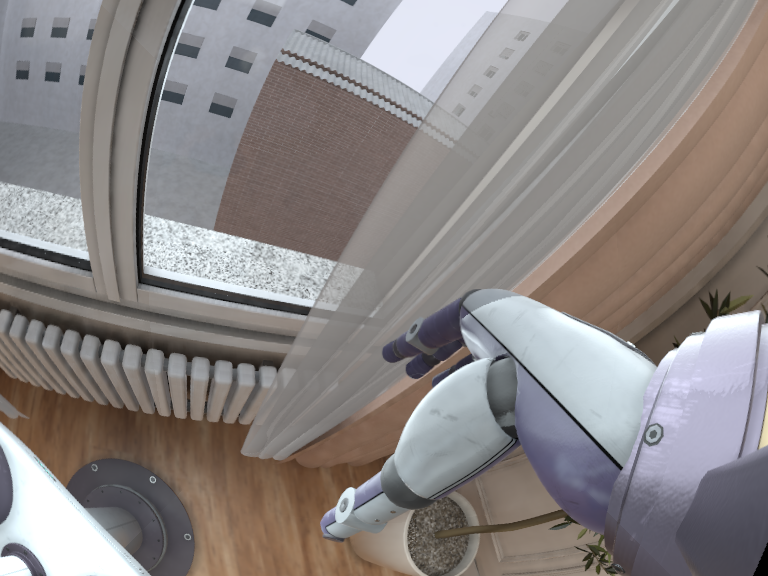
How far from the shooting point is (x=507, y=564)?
0.890 metres

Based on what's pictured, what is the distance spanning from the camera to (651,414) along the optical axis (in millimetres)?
34

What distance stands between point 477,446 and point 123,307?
0.743 m

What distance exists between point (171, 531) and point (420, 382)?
3.604 feet

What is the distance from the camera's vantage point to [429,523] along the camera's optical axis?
0.829m

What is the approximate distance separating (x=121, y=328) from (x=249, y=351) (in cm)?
35.2

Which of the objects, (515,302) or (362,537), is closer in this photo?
(515,302)

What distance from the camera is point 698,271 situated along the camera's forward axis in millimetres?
515

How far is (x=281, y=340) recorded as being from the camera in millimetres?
706

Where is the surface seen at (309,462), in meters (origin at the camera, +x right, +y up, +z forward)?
(-0.308, -0.722, 1.066)

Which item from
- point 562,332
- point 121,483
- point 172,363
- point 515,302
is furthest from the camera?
point 121,483

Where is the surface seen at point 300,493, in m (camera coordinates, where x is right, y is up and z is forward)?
(-0.358, -0.880, 1.036)

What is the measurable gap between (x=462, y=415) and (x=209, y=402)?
0.910 metres

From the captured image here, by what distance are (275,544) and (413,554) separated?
0.556 meters

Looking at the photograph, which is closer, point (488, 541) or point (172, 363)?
point (172, 363)

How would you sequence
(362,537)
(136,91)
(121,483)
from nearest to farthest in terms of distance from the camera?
(136,91) → (121,483) → (362,537)

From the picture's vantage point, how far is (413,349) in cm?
18.1

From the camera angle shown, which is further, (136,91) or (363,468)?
(363,468)

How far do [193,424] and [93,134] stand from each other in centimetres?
114.0

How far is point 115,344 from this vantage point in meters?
0.491

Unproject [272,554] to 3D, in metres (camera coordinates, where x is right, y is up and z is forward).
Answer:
(-0.440, -1.051, 0.787)

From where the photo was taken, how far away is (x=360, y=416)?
0.697 m

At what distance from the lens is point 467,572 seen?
1.015 meters
